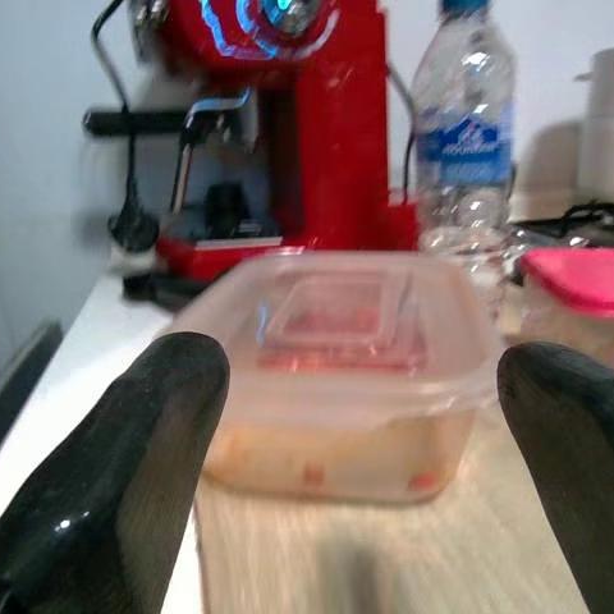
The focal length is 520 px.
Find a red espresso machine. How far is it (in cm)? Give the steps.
Pixel: (285, 73)
Opposite edges: (180, 138), (386, 114)
Size in the image = √((386 − 180)² + (138 − 114)²) = 207 px
Real size ≈ 18.1 cm
Distance from the camera = focal length × real size ÷ size in the image = 520 × 18.1 ÷ 207 = 45.5 cm
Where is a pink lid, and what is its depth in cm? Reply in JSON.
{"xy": [599, 291], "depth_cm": 22.2}
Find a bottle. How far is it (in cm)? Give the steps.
Pixel: (464, 77)
Opposite edges: (415, 131), (511, 131)
Size in the image = 511 − 415 = 96 px
Real size ≈ 5.9 cm
Distance from the camera = focal length × real size ÷ size in the image = 520 × 5.9 ÷ 96 = 32.0 cm
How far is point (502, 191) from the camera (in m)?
0.34
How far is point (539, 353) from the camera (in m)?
0.09
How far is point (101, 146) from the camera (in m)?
0.59
